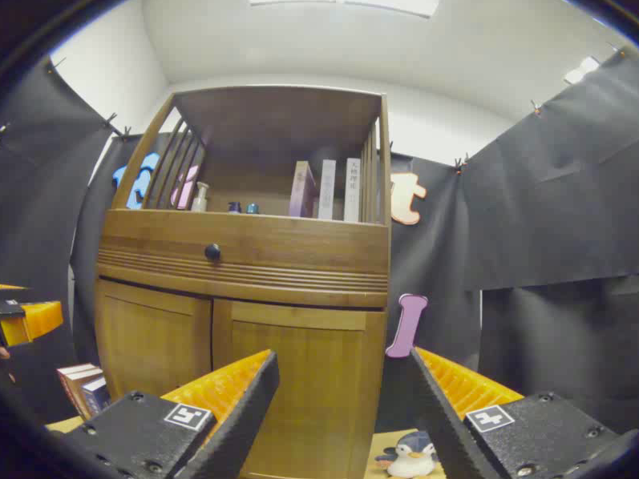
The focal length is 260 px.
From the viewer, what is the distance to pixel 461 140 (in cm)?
147.7

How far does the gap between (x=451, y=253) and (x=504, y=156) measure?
56.0 centimetres

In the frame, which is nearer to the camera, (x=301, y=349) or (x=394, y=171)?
(x=301, y=349)

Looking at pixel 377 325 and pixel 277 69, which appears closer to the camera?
pixel 377 325

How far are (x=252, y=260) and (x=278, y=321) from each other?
0.359 feet

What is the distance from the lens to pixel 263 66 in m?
1.556

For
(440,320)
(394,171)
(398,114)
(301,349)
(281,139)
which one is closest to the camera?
(301,349)

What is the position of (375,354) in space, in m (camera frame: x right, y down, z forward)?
(0.084, 0.202, 0.355)

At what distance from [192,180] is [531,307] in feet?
3.857

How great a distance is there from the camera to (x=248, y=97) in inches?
23.30

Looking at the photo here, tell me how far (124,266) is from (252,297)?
25.5cm

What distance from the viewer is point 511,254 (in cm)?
70.5

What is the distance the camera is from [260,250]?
0.378 meters

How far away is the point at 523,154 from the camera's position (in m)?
0.709

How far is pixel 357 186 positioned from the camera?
69.1cm

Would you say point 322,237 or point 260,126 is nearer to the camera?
point 322,237

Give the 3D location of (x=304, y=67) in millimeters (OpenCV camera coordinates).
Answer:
(-160, -1524, 1581)

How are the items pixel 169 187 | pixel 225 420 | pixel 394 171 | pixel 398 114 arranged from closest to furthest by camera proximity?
1. pixel 225 420
2. pixel 169 187
3. pixel 394 171
4. pixel 398 114

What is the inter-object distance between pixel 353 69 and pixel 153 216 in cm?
195.0

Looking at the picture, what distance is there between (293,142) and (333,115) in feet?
0.616

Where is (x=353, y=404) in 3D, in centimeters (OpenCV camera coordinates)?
(5.0, 30.6, 33.6)

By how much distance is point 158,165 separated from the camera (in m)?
0.545

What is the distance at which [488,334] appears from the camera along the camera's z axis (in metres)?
0.799
